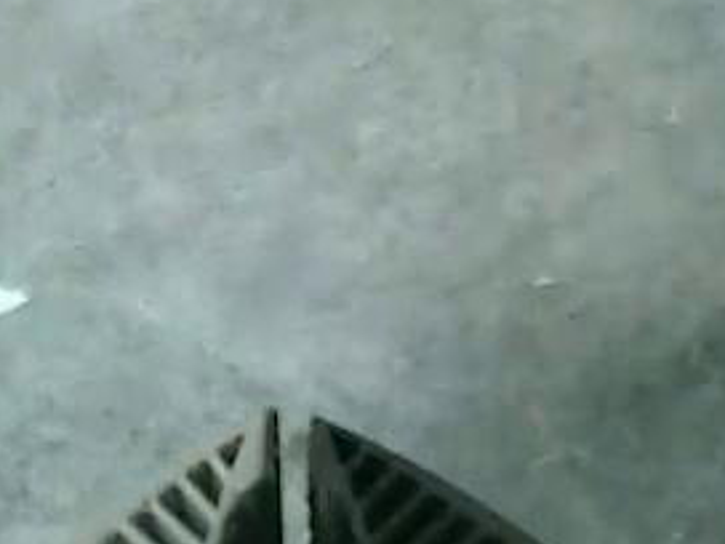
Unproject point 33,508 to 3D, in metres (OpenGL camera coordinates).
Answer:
(-0.054, -0.039, -0.200)

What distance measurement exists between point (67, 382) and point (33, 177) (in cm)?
3.9

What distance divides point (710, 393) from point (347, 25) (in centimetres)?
9.0

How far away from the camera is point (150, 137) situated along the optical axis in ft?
0.711

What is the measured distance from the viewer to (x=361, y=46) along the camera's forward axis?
0.214 m

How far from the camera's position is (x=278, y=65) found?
0.709 ft

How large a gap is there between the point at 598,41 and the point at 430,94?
3.0 cm

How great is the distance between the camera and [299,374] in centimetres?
19.8

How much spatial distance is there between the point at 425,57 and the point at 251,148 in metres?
0.034

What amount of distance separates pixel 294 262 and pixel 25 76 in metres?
0.066

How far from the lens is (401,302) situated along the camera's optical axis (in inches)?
7.81

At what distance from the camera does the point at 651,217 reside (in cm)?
19.5

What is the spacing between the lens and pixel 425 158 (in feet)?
0.674

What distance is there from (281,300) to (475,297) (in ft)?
0.108

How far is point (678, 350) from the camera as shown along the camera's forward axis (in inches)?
7.38

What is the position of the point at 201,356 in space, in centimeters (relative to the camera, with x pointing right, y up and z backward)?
(-2.7, -1.4, -20.2)

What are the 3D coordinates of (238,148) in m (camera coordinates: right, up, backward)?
(-0.022, 0.022, -0.213)

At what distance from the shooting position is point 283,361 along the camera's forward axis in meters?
0.199
